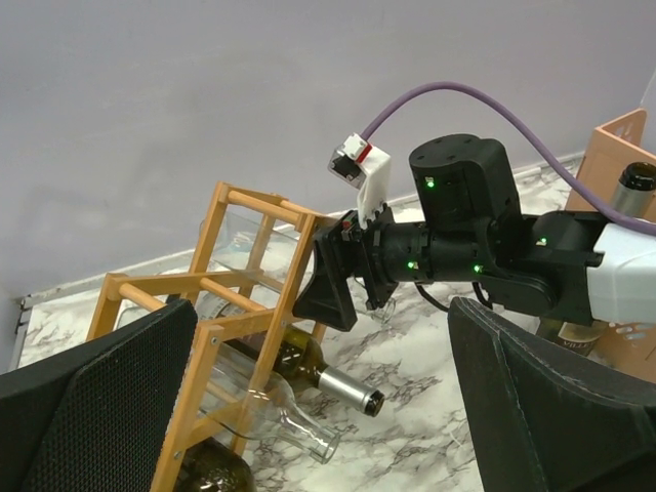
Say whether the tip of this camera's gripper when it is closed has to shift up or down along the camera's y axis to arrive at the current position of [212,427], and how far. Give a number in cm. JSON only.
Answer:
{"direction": "down", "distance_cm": 15.2}

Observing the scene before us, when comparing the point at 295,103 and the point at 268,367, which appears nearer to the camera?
the point at 268,367

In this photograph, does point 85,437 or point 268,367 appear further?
point 268,367

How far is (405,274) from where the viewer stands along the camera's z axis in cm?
40.4

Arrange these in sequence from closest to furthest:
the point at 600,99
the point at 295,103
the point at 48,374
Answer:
the point at 48,374
the point at 295,103
the point at 600,99

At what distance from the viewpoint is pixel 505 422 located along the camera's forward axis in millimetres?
100

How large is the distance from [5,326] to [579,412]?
2.782 feet

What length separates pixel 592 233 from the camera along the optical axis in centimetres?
31.8

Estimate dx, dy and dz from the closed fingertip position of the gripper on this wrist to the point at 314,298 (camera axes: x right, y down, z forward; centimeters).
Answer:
(-1.1, 3.2, 29.5)

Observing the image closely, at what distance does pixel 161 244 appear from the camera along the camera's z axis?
759 mm

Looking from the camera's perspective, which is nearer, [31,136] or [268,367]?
[268,367]

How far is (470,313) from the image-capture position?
127mm

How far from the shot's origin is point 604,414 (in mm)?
64

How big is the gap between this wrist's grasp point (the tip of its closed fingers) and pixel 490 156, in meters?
0.225

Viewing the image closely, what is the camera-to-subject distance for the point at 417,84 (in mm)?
688

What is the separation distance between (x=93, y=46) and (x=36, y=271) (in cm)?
38.8

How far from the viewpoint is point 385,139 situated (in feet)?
2.433

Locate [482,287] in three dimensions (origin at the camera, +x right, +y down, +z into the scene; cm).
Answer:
(12.3, 3.3, 34.9)

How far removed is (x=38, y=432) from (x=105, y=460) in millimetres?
25

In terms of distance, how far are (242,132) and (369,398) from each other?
421mm

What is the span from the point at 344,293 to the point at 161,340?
1.007 feet

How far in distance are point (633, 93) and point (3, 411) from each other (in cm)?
104.1

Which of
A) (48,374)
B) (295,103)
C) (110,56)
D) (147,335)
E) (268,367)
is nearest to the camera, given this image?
(48,374)

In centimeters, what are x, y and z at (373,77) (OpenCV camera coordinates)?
(6.9, -25.1, 66.0)

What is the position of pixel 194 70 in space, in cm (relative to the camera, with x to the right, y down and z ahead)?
(-17.4, -22.9, 58.6)

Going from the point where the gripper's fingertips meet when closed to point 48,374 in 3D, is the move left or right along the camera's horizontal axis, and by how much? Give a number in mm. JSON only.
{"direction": "left", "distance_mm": 50}

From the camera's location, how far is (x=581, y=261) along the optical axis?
0.296 metres
